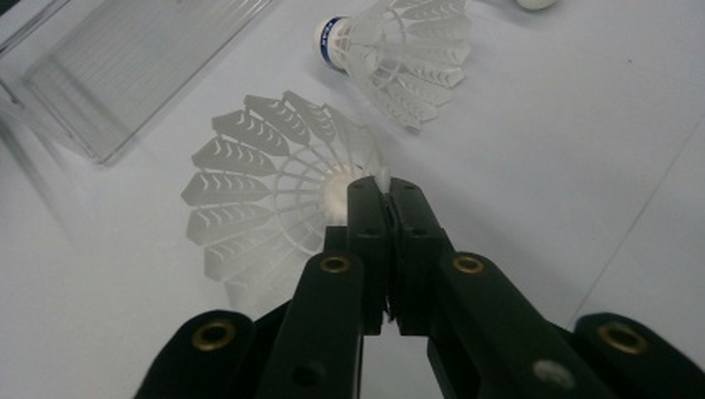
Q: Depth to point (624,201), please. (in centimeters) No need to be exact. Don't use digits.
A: Fourteen centimetres.
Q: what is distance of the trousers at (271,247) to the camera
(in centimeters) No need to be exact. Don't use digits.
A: Trousers not found.
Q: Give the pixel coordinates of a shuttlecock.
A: (266,187)
